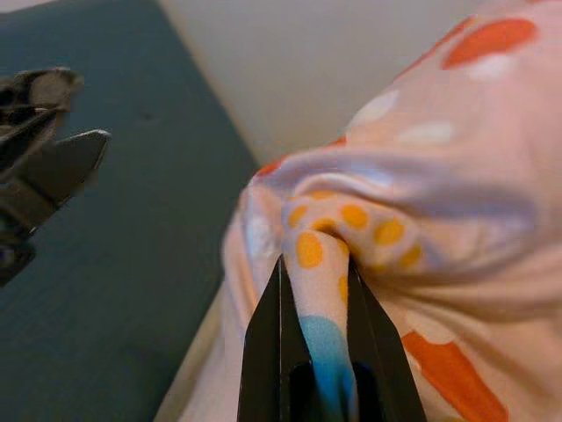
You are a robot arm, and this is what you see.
Relative to the spot at <367, 323>, how far back does the spot at <239, 254> sit (cm)? Just the number. -> 6.2
depth from camera for the spot at <38, 132>
Answer in cm. Just the number. -> 15.2
Which is at a greater distance from the camera, the spot at <437, 255> or the spot at <32, 95>? -> spot at <32, 95>
